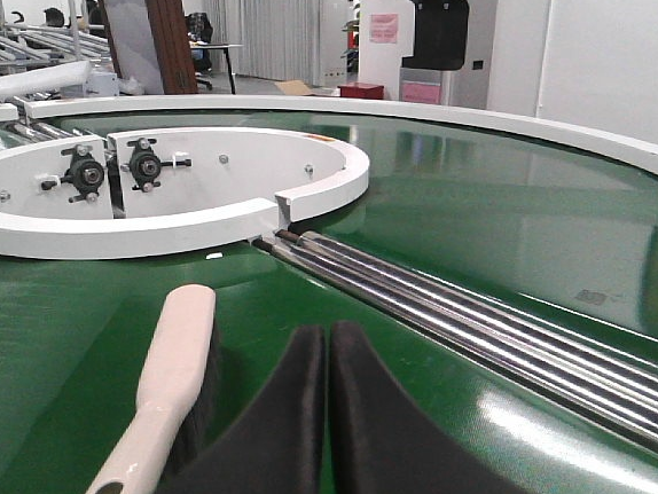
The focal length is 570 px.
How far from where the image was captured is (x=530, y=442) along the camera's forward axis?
1.202 ft

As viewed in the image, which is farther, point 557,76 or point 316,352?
point 557,76

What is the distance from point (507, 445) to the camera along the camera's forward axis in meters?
0.364

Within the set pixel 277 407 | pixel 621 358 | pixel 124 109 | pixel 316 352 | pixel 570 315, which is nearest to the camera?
pixel 277 407

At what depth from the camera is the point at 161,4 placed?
75.43 inches

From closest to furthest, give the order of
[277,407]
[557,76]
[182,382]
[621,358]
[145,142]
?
1. [277,407]
2. [182,382]
3. [621,358]
4. [145,142]
5. [557,76]

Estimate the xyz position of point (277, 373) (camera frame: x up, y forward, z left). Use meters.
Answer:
(-0.020, 0.093, 0.008)

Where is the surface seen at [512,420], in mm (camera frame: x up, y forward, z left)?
(-115, 386, -122)

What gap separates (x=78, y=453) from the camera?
1.171 feet

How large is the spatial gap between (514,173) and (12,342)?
0.811 m

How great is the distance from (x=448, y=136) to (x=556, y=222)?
597mm

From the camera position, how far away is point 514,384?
424 mm

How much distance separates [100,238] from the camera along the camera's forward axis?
60.6 cm

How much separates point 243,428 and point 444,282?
0.527m

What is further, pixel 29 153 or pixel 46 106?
pixel 46 106

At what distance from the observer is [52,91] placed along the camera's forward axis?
72.46 inches

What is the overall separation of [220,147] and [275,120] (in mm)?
405

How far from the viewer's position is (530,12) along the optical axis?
3390 millimetres

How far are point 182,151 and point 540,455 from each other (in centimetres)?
94.6

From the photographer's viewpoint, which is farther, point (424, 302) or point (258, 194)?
point (258, 194)

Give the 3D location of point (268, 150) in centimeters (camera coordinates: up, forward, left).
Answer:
(19.4, 112.8, 12.0)

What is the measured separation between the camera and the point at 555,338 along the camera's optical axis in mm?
482

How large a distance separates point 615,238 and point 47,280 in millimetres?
646
